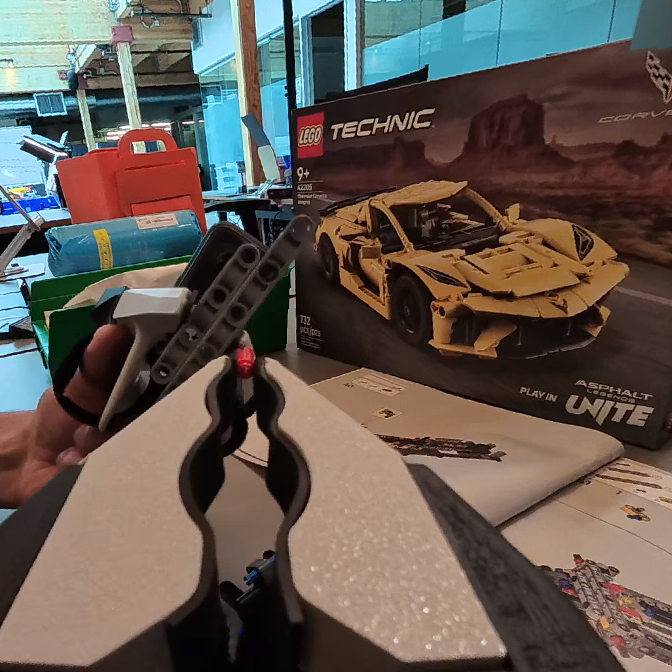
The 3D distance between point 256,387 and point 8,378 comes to 61.8 centimeters.
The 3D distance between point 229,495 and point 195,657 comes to 31.0 centimeters.
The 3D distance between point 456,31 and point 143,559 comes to 569.5 centimeters.
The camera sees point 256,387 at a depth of 12.4 centimeters.
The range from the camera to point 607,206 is 41.2 centimeters.
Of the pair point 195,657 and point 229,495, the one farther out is point 229,495.
